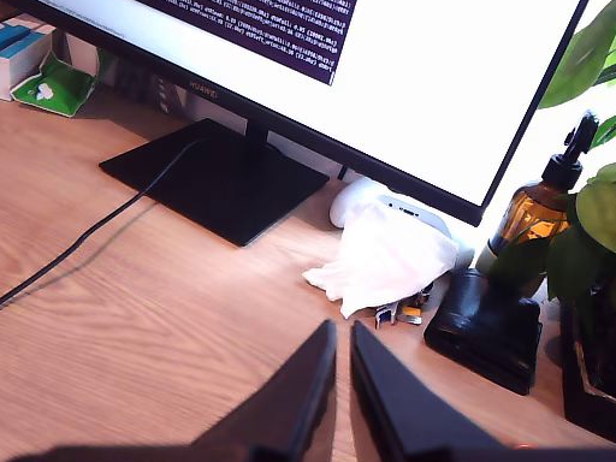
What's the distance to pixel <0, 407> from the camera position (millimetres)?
350 mm
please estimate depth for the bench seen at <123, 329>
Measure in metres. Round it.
0.42 m
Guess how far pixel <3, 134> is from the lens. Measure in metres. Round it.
0.59 m
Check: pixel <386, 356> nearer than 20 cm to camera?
yes
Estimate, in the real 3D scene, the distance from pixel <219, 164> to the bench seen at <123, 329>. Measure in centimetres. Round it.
25 cm
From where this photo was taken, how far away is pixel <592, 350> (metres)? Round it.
0.46 m
